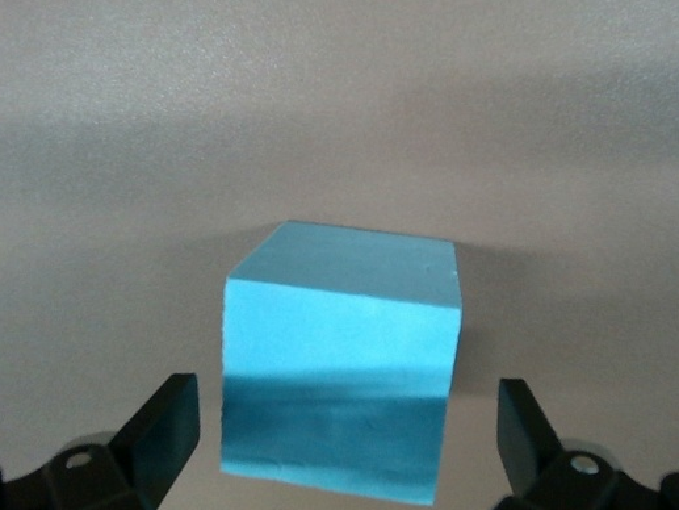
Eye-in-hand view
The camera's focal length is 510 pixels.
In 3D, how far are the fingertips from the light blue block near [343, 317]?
~2.0 inches
